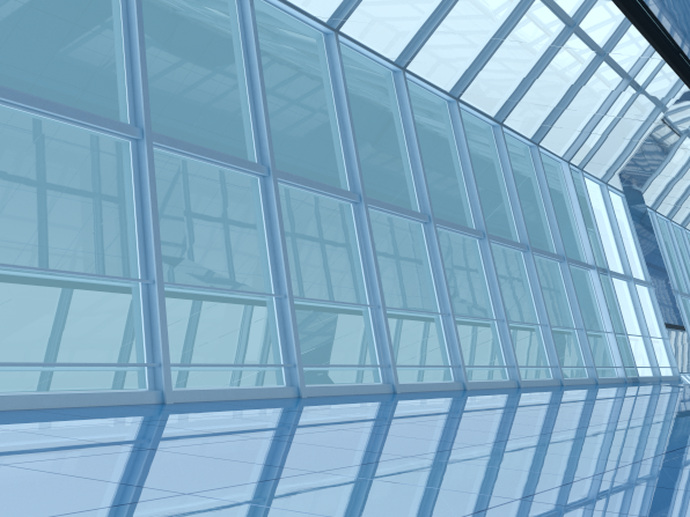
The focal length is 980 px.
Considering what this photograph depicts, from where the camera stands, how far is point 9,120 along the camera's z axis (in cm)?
5227

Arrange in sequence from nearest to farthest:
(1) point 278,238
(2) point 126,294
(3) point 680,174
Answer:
1. (1) point 278,238
2. (3) point 680,174
3. (2) point 126,294

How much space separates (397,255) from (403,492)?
32639 millimetres

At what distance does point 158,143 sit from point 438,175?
29.4 meters

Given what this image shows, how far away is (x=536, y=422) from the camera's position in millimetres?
8859

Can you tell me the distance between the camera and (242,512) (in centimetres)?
391

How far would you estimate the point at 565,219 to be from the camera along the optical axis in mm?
38654

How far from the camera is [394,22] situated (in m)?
11.5

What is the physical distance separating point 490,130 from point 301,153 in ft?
27.2

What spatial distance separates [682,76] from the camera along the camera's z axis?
10.8 metres

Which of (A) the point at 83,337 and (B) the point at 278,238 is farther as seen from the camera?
(A) the point at 83,337

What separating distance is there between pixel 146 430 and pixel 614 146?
41.7 feet

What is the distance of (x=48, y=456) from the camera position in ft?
16.8

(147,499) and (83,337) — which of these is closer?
(147,499)

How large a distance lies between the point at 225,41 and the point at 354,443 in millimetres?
42713

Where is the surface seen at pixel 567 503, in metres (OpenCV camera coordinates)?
(0.96, 1.01, 4.51)

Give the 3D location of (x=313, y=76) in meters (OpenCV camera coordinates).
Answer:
(-1.49, -7.97, 43.56)

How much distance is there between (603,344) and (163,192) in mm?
21259

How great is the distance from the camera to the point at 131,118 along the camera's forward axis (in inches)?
359

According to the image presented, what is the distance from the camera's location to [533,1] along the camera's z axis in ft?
29.5

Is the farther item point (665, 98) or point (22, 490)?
point (665, 98)

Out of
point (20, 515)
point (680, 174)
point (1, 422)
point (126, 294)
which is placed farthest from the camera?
point (126, 294)

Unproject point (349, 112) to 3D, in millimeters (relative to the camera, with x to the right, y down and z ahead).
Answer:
(38, -1859, 12724)
